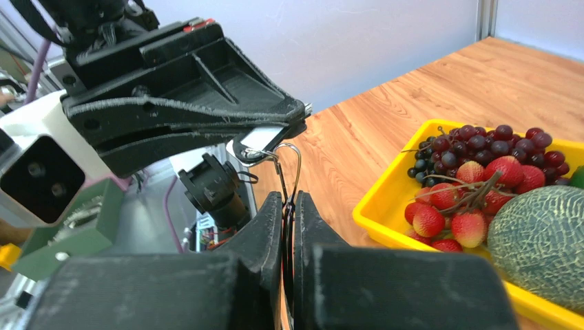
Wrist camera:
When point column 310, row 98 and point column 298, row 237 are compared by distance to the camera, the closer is point column 298, row 237.
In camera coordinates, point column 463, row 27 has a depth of 30.7 inches.
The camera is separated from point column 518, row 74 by 24.2 inches.
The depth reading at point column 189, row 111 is 6.1 inches.
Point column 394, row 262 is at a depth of 1.3 inches.
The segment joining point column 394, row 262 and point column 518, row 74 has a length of 30.4 inches.
